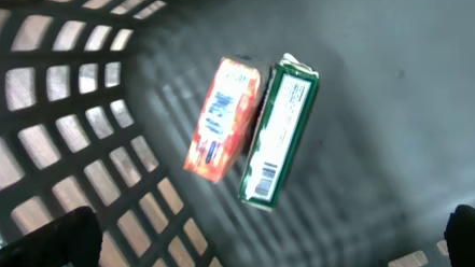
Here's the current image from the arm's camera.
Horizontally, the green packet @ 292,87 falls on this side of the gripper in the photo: right
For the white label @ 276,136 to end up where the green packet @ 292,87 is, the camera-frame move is 1.0 cm to the right, 3.0 cm up and 0.6 cm back.
